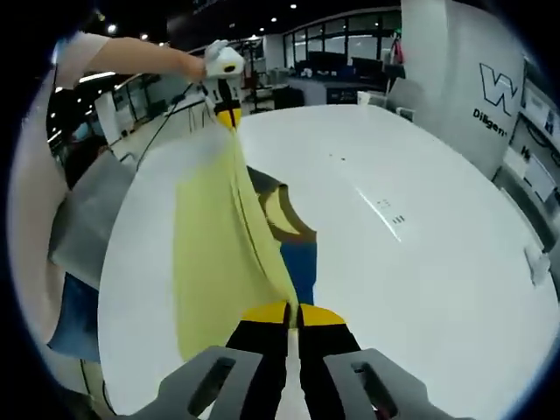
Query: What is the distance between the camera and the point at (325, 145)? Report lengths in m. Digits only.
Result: 0.465
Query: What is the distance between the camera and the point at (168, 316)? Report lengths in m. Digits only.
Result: 0.189
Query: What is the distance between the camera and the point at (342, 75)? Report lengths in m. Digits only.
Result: 1.928
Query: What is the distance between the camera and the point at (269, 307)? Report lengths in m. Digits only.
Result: 0.097
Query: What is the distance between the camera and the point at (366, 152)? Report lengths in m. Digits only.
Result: 0.439
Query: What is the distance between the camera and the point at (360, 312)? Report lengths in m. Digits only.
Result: 0.193
